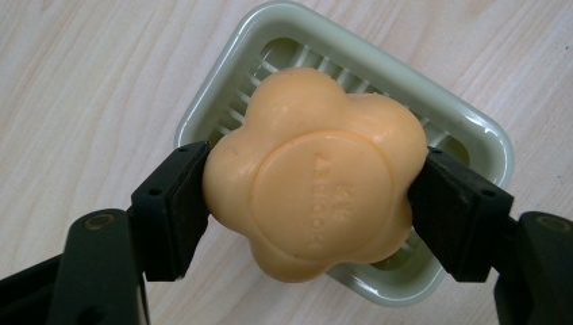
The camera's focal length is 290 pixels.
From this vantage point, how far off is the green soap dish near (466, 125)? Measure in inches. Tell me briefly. The green soap dish near (466, 125) sits 4.4 inches from the camera.
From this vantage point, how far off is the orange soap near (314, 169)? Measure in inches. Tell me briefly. The orange soap near (314, 169) sits 3.0 inches from the camera.
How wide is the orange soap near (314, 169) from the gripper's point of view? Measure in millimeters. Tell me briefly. In reality, the orange soap near (314, 169) is 63 millimeters wide.
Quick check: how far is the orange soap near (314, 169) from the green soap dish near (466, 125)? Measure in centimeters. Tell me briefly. The orange soap near (314, 169) and the green soap dish near (466, 125) are 7.4 centimeters apart.
